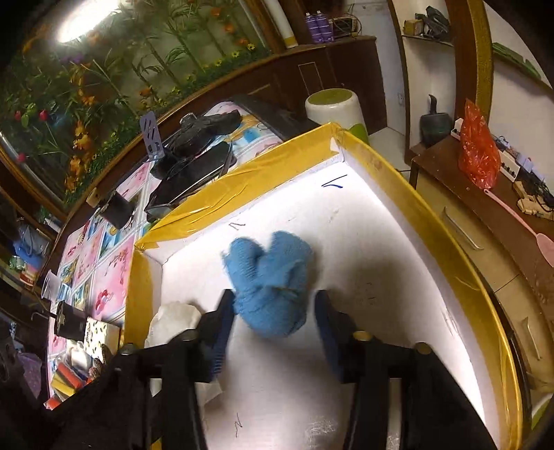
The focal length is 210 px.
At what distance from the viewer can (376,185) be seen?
140mm

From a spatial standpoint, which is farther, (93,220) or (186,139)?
(93,220)

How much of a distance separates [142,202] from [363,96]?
1.411 metres

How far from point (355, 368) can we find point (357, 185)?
14.1 cm

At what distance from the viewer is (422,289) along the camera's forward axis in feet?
0.343

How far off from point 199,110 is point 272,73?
1.546 feet

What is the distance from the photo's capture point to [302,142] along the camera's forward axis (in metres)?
0.165

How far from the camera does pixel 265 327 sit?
103 mm

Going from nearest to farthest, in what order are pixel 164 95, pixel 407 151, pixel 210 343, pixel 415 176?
pixel 210 343 → pixel 415 176 → pixel 164 95 → pixel 407 151

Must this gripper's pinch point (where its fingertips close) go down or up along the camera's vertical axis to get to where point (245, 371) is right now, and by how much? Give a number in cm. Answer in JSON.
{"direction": "down", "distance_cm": 5.6}

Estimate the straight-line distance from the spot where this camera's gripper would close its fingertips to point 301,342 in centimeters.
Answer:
3.4

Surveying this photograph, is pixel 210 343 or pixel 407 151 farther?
pixel 407 151

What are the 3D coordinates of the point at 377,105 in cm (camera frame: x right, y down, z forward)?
(73.6, -95.2, 115.5)

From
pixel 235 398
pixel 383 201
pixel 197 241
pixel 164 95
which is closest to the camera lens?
pixel 235 398

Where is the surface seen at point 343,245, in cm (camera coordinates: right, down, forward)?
(5.0, 0.4, 14.4)

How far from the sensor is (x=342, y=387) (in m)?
0.098

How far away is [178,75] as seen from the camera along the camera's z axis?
854mm

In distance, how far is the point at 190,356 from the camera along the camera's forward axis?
0.212ft

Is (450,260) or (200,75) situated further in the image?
(200,75)

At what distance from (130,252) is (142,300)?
14.1 cm

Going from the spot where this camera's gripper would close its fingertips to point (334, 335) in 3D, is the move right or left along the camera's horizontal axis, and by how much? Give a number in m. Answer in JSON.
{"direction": "right", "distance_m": 0.023}

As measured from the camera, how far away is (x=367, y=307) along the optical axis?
4.60 inches

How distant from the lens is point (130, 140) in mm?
966

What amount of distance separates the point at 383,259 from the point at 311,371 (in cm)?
8.5

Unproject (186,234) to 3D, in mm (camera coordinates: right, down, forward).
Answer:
(-89, -5, 207)

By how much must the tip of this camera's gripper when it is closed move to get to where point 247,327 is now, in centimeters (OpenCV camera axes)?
(-2.0, 2.7, 1.5)

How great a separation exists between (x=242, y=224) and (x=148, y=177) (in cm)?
35.1
